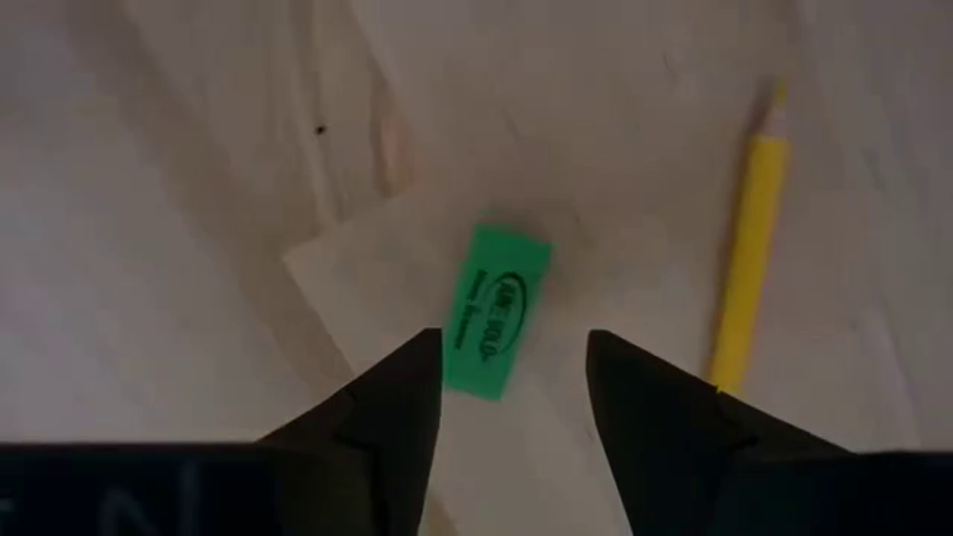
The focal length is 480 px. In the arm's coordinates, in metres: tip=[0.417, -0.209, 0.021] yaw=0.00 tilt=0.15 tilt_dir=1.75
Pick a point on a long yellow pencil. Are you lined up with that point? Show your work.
Long yellow pencil: at (748, 246)
Where the gripper would land: (520, 332)
Offset right in the picture ≈ 0.058 m
Offset up in the picture ≈ 0.023 m
Picture right, in the arm's axes = (cos(yaw), sin(yaw)) = (cos(0.00), sin(0.00)) = (1.000, 0.000)
Picture up, in the arm's axes = (-sin(yaw), cos(yaw)) = (0.000, 1.000)
Move = offset right × picture right + offset up × picture up = 0.058 × (1.000, 0.000) + 0.023 × (0.000, 1.000) = (0.058, 0.023) m
New position = tip + move = (0.417, -0.209) + (0.058, 0.023) = (0.475, -0.186) m
Length of the move = √(0.058² + 0.023²) = 0.062 m
Lined up (within 0.02 m)? 0.062 ≥ 0.02, so no
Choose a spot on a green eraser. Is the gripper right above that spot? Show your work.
Green eraser: at (499, 311)
Where the gripper would land: (520, 332)
Offset right in the picture ≈ -0.005 m
Offset up in the picture ≈ 0.006 m
Picture right, in the arm's axes = (cos(yaw), sin(yaw)) = (cos(0.00), sin(0.00)) = (1.000, 0.000)
Picture up, in the arm's axes = (-sin(yaw), cos(yaw)) = (0.000, 1.000)
Move = offset right × picture right + offset up × picture up = -0.005 × (1.000, 0.000) + 0.006 × (0.000, 1.000) = (-0.005, 0.006) m
New position = tip + move = (0.417, -0.209) + (-0.005, 0.006) = (0.412, -0.203) m
Length of the move = √((-0.005)² + 0.006²) = 0.008 m
Lined up (within 0.02 m)? 0.008 < 0.02, so yes
